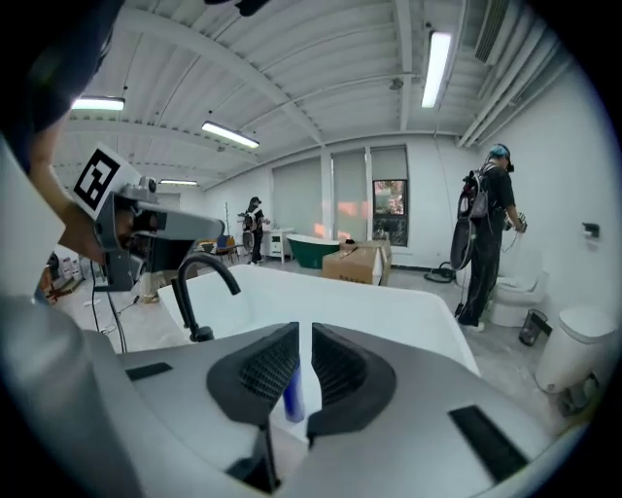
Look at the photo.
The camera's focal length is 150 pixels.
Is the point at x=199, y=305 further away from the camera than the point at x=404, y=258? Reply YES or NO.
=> NO
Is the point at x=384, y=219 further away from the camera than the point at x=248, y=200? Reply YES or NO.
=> NO
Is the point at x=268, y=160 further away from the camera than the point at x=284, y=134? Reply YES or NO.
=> YES
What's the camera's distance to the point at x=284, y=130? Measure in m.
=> 2.49
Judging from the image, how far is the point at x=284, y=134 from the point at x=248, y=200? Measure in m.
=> 2.29
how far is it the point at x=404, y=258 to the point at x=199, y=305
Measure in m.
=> 3.30
